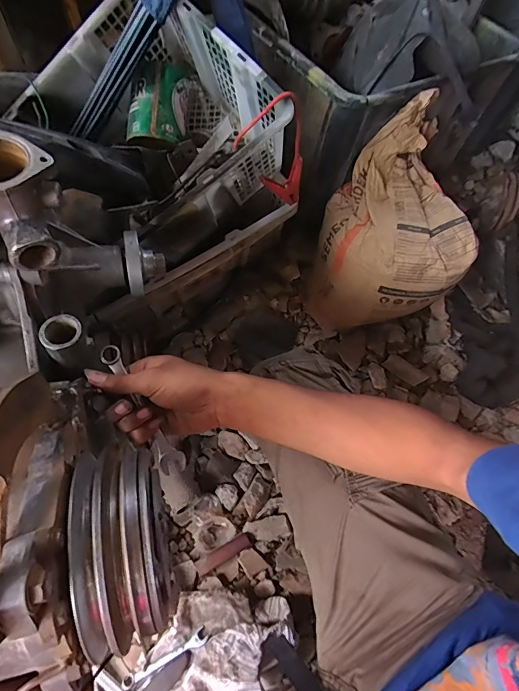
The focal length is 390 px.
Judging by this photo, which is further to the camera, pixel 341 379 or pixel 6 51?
pixel 6 51

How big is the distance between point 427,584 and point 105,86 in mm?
826

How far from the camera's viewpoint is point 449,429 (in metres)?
0.379

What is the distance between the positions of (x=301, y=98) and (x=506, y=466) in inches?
28.12

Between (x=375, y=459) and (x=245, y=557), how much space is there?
1.385ft

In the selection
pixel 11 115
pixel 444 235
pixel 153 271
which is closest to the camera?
pixel 153 271

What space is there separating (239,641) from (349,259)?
0.674 m

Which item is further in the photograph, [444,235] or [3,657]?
[444,235]

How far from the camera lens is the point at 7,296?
1.150 feet

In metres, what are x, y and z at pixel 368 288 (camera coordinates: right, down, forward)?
(0.217, -0.113, 0.766)

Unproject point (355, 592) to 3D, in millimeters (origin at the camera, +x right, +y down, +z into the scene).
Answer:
(112, 288, 449)

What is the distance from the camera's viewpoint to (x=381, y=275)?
736mm

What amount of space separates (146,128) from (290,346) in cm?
51.1

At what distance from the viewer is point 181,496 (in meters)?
0.684

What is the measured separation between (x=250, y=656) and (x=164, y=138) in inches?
32.54

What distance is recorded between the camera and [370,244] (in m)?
0.735

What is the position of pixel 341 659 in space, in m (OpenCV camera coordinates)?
(0.091, 0.348, 0.426)

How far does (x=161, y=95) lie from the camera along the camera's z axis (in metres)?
0.642

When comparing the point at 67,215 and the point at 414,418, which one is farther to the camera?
the point at 67,215

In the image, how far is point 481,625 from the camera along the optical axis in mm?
380

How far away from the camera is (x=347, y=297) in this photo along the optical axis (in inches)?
31.74

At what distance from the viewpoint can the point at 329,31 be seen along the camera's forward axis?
2.680ft

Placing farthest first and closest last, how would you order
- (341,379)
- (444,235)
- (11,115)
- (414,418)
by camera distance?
1. (444,235)
2. (11,115)
3. (341,379)
4. (414,418)
